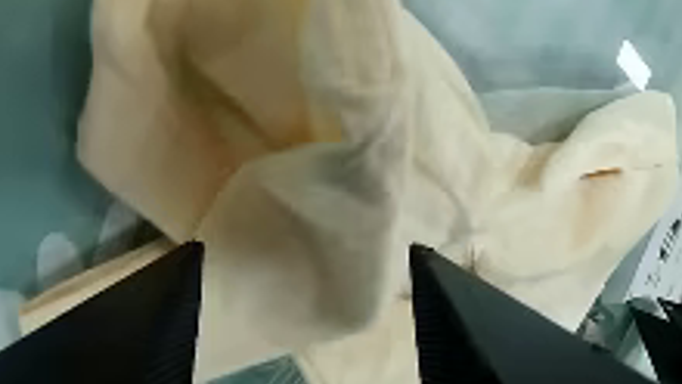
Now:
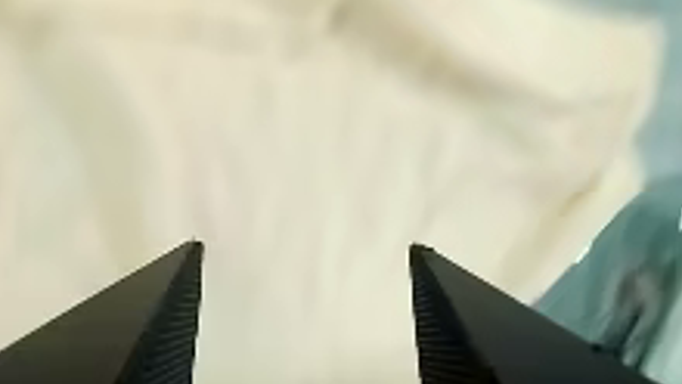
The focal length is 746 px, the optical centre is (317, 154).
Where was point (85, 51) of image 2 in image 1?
out of view
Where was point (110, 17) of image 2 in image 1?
out of view
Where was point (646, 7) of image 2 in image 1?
out of view
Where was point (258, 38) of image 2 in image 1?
out of view
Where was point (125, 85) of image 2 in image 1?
out of view
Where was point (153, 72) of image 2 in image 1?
out of view
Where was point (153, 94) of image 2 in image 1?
out of view
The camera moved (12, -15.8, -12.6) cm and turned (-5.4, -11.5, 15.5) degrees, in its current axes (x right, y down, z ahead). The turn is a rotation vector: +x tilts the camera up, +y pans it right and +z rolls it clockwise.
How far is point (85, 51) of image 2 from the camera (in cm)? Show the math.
Match in image 1: out of view, so can't triangulate
Depth by eye: about 32.6 cm
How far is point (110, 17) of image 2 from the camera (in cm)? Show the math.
Match in image 1: out of view, so can't triangulate
Depth by eye: about 33.1 cm
